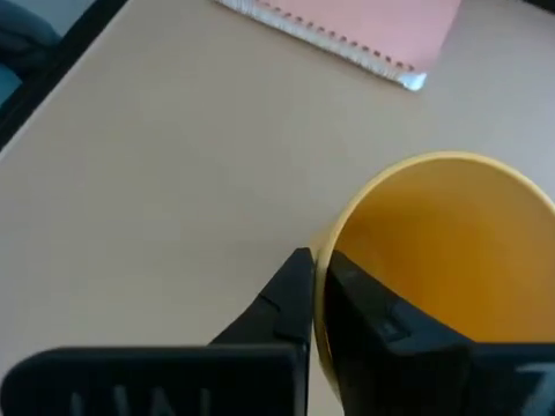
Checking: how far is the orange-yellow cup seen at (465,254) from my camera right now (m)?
0.133m
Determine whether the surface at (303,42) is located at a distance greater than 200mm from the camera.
yes
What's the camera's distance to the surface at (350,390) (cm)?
7.5cm
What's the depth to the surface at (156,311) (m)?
0.215m
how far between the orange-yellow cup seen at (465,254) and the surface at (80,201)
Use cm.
21.3cm
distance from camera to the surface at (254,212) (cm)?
23.6cm
